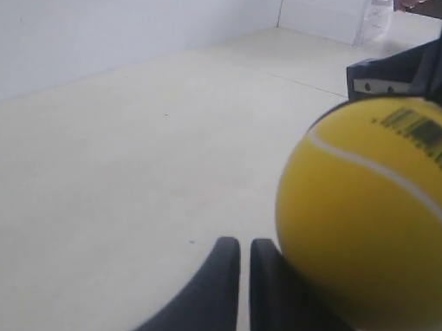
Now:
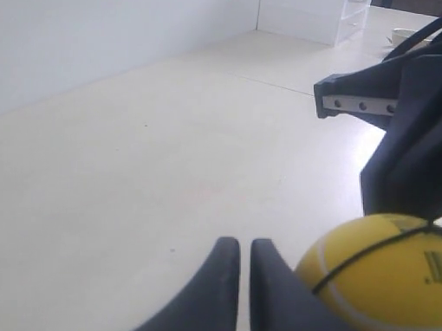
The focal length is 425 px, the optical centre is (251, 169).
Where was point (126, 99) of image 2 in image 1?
[144, 88]
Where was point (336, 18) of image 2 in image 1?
[360, 18]
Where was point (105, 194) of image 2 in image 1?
[120, 181]
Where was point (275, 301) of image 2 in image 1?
on the gripper
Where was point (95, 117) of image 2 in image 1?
[113, 104]
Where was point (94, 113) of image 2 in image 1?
[112, 101]
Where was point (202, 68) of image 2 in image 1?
[222, 62]
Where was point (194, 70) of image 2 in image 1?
[214, 63]
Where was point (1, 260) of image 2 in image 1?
[11, 242]
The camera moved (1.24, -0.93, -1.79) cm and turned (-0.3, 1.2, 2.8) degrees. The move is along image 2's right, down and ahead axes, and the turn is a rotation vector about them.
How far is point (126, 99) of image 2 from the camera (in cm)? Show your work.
Match in image 1: (144, 88)
Lens distortion: small
Corrected for the turn = (144, 88) rotated by (0.3, -1.2, -2.8) degrees = (130, 91)
Shift in y = 91 − 99 = -8 px, too small to triangulate
Depth by eye ≈ 67.4 cm
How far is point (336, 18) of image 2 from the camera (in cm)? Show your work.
Match in image 1: (360, 18)
Lens distortion: small
Corrected for the turn = (360, 18) rotated by (0.3, -1.2, -2.8) degrees = (343, 11)
Shift in x = 343 − 336 = 7 px, too small to triangulate
Depth by eye ≈ 107.1 cm
